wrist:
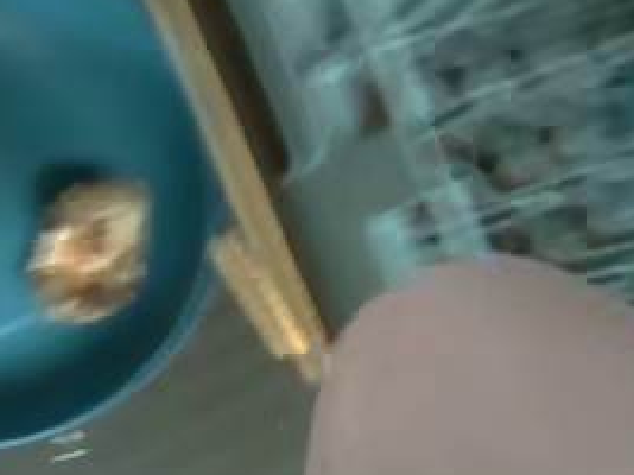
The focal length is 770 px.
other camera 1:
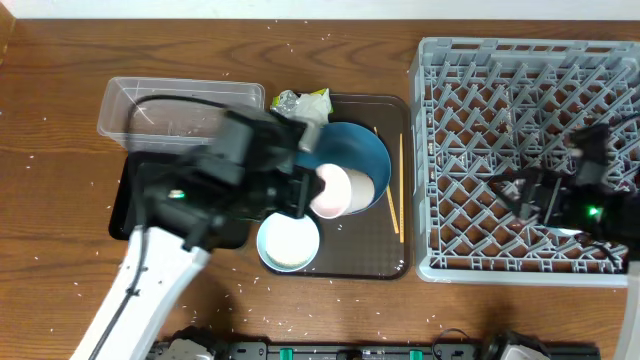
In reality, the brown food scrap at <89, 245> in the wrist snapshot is five centimetres wide.
